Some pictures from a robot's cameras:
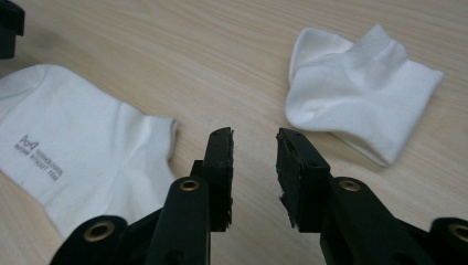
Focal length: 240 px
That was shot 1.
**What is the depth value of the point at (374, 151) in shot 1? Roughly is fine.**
Roughly 14 centimeters

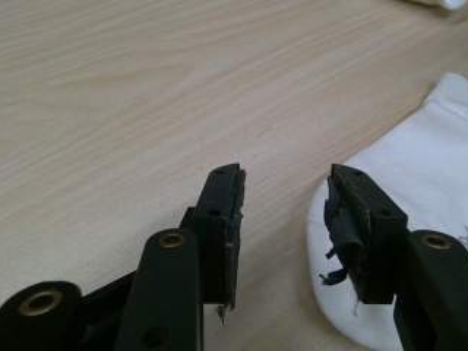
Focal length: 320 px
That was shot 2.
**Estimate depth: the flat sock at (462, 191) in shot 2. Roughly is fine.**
Roughly 15 centimeters

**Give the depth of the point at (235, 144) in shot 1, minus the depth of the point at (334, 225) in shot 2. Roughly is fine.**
7 centimeters

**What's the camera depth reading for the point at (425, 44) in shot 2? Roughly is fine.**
Roughly 20 centimeters

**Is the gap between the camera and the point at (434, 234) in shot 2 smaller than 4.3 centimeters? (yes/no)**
No

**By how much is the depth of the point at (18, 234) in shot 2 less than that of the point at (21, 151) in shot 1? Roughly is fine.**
3 centimeters

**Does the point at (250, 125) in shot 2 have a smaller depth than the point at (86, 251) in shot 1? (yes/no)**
No

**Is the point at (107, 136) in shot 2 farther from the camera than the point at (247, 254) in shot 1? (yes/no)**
Yes

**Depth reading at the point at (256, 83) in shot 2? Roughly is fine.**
Roughly 18 centimeters

